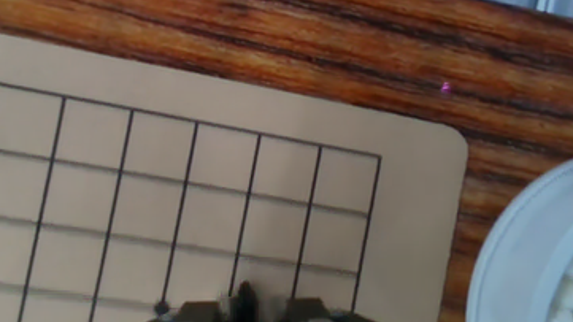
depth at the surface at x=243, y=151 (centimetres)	26.0
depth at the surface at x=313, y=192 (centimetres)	26.7
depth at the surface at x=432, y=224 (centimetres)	27.8
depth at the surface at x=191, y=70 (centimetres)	25.5
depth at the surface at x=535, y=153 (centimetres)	28.5
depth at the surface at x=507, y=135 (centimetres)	28.2
